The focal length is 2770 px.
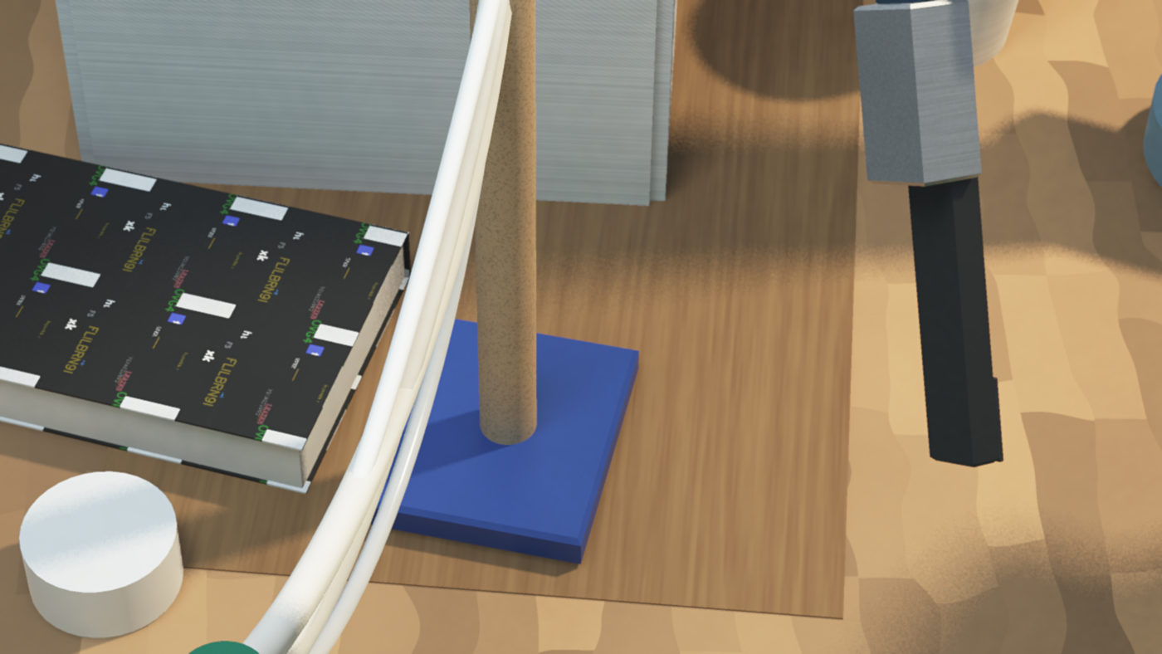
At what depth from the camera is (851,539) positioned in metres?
1.089

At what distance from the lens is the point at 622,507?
109.8cm

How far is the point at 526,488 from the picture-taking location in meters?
1.085

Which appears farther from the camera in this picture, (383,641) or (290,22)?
(290,22)

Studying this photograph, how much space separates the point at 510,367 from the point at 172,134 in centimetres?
22.6

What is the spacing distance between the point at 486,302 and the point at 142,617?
177 millimetres

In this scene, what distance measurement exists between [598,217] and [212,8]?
0.626 ft

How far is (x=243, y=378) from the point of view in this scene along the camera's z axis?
3.634ft

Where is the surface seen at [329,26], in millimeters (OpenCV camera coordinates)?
(-105, -125, 1155)

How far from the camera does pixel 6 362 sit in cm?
111.3

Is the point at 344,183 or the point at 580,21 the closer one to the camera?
the point at 580,21

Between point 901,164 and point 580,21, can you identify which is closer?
point 901,164

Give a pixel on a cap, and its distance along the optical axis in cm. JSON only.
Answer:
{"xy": [101, 554], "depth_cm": 104.3}

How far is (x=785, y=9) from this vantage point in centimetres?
131.1

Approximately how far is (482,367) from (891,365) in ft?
0.607

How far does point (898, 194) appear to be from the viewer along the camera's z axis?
4.020ft

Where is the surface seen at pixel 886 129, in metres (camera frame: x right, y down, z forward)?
(0.078, -0.051, 0.708)

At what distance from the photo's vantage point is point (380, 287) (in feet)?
3.752
